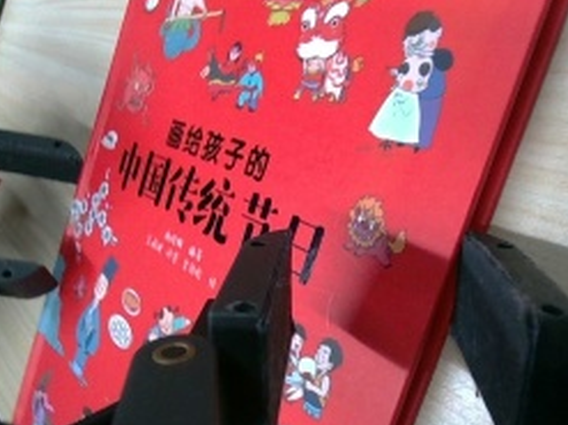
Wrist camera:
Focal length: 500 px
Say the depth of the cover at (219, 129).
I'd say 15.7 cm.
Length of the straight line joining the surface at (546, 377) and the surface at (424, 318)?
roughly 3.9 cm
how far away is the surface at (141, 129) from the camera in this shot
That's 19.1 cm.
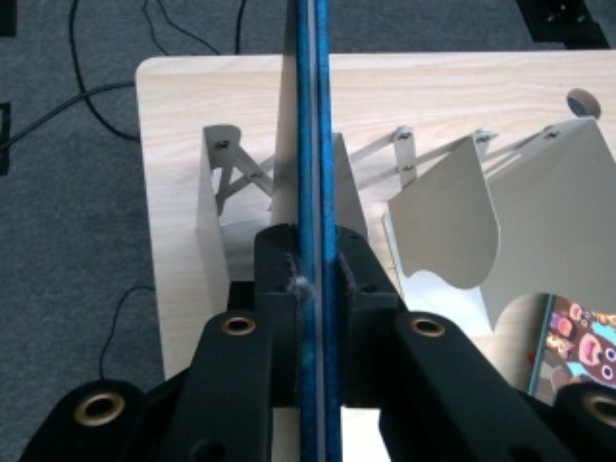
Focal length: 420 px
Say the depth of the grey carpet at (6, 239).
I'd say 92.7 cm.
Length of the straight line joining the white folding book rack at (478, 206) and the grey carpet at (6, 239)?
roughly 104.4 cm
how far away is the white folding book rack at (478, 206) from the camera in this shot
That's 29.8 cm.
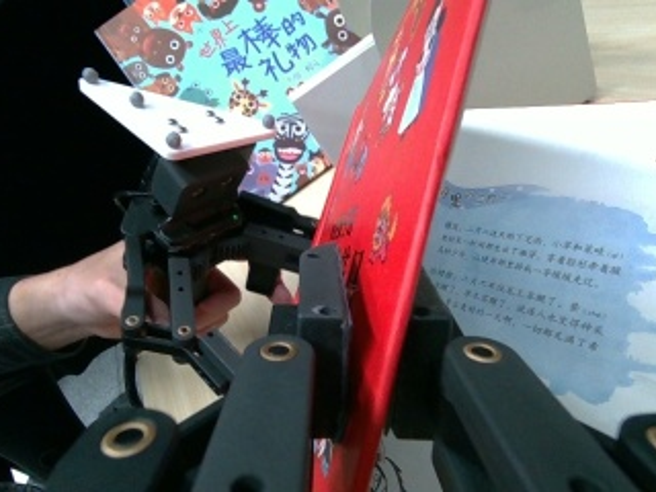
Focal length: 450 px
Say the depth of the surface at (265, 304).
I'd say 36.6 cm.
Length of the straight line joining the surface at (490, 386) and the surface at (134, 46)?
roughly 48.2 cm
how far away is the surface at (193, 74) from the camera in this shot
That's 45.0 cm.
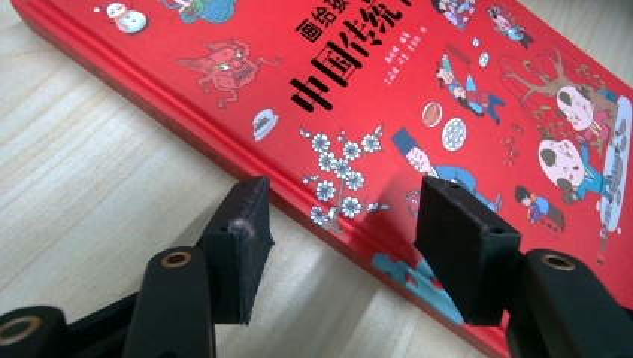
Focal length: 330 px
Say the depth of the surface at (359, 212).
I'd say 11.2 cm.
Length of the straight line joining the surface at (163, 225) and the cover at (462, 105)?
roughly 12.8 cm
how far away is the cover at (462, 105) from the camera in this shot
That's 14.2 cm.
